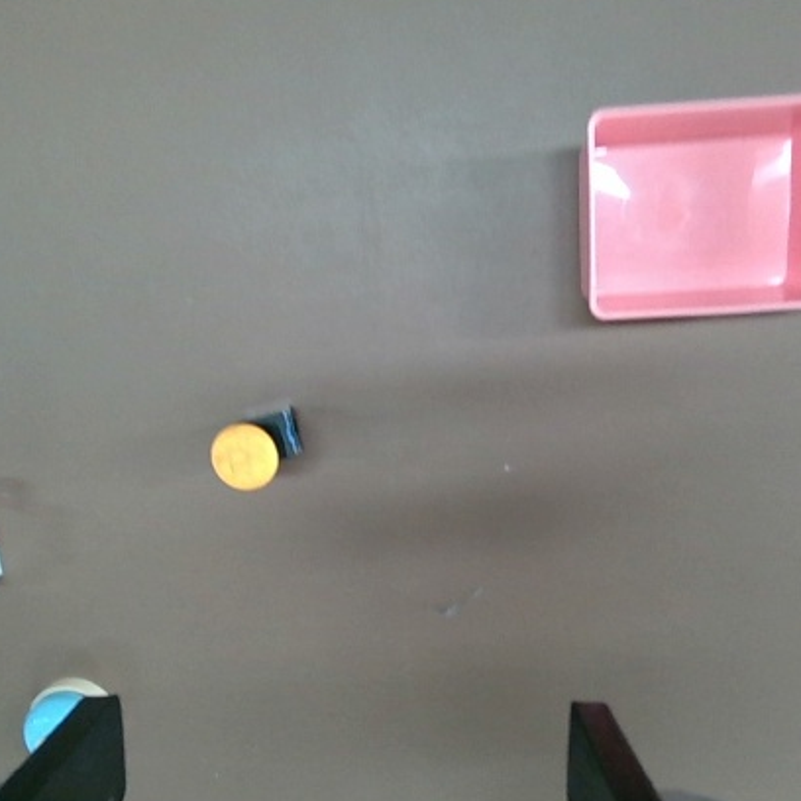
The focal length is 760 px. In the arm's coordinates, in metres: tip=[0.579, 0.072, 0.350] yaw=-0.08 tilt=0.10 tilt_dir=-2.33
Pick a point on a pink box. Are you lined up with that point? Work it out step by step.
Pink box: at (719, 205)
Going straight down, the gripper lands at: (414, 432)
Error right in the image ≈ 0.191 m
Error up in the image ≈ 0.144 m
Image right, in the arm's axes = (cos(yaw), sin(yaw)) = (cos(-0.08), sin(-0.08)) = (0.997, -0.080)
Image up, in the arm's axes = (-sin(yaw), cos(yaw)) = (0.080, 0.997)
Move = error right * image right + error up * image up = 0.191 * (0.997, -0.080) + 0.144 * (0.080, 0.997) = (0.202, 0.128) m
Target = tip + move = (0.579, 0.072) + (0.202, 0.128) = (0.781, 0.200) m
Length of the move = sqrt(0.202^2 + 0.128^2) = 0.239 m
Lined up (within 0.02 m)? 0.239 >= 0.02, so no
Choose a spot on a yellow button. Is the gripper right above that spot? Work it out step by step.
Yellow button: at (244, 450)
Going straight down, the gripper lands at: (414, 432)
Error right in the image ≈ -0.095 m
Error up in the image ≈ 0.003 m
Image right, in the arm's axes = (cos(yaw), sin(yaw)) = (cos(-0.08), sin(-0.08)) = (0.997, -0.080)
Image up, in the arm's axes = (-sin(yaw), cos(yaw)) = (0.080, 0.997)
Move = error right * image right + error up * image up = -0.095 * (0.997, -0.080) + 0.003 * (0.080, 0.997) = (-0.094, 0.011) m
Target = tip + move = (0.579, 0.072) + (-0.094, 0.011) = (0.485, 0.083) m
Length of the move = sqrt((-0.094)^2 + 0.011^2) = 0.095 m
Lined up (within 0.02 m)? 0.095 >= 0.02, so no
